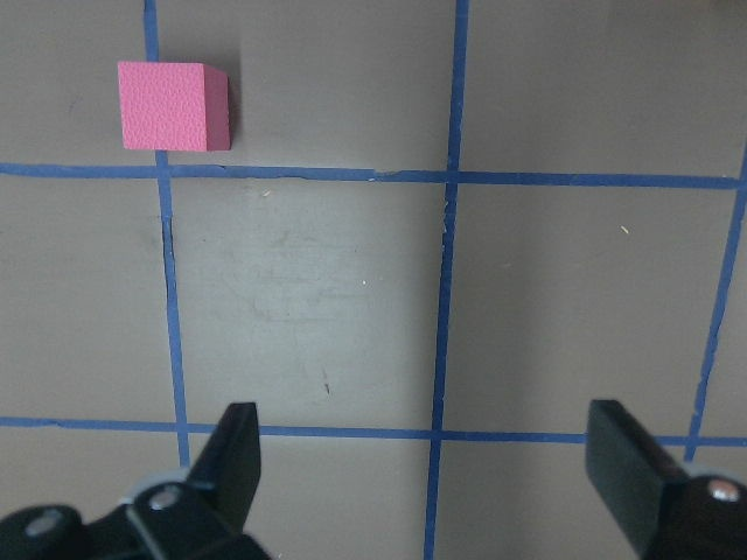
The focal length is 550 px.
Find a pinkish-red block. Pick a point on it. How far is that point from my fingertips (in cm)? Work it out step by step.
Where the fingertips would meet: pixel (422, 410), depth ~ 15.9 cm
Pinkish-red block: pixel (172, 102), depth ~ 38.1 cm
Ahead = object depth - fingertip depth = 38.1 - 15.9 = 22.2 cm
Right of the fingertips ~ -15.9 cm
Down from the fingertips ~ -16.2 cm
Total distance = sqrt(ahead**2 + right**2 + down**2) = sqrt(22.2**2 + (-15.9)**2 + (-16.2)**2) = 31.8 cm
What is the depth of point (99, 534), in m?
0.096
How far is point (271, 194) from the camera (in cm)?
45.6
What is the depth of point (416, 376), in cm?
49.7
